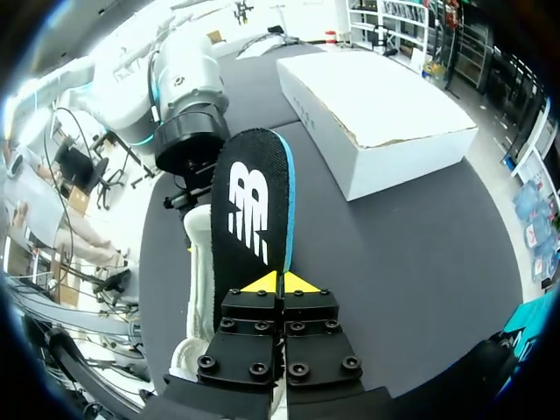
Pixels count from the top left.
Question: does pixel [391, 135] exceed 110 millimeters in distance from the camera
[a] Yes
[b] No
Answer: [a]

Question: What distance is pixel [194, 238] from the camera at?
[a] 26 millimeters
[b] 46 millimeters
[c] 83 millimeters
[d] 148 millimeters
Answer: [d]

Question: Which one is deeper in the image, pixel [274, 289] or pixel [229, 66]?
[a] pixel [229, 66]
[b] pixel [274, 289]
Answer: [a]

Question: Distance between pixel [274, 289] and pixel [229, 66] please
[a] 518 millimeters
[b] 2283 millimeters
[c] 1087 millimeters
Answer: [c]

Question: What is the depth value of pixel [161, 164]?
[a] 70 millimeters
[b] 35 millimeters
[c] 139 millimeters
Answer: [c]

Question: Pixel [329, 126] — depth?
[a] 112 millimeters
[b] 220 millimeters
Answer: [b]

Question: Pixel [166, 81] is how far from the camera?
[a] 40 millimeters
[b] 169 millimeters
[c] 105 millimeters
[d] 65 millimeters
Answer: [b]

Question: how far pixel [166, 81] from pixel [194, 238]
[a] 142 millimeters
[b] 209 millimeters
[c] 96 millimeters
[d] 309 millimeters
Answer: [b]

